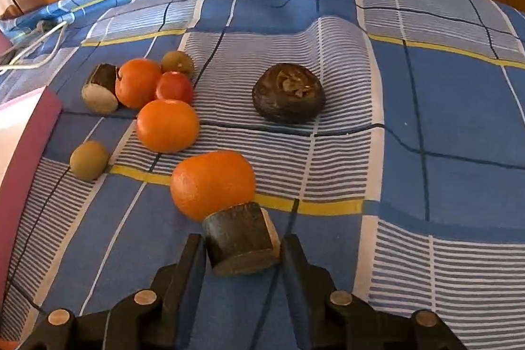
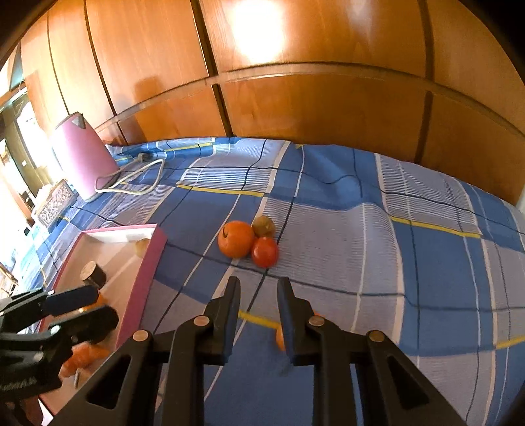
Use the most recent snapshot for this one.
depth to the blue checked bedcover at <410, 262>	6.6 in
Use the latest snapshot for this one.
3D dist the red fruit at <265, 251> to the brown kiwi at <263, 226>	1.3 in
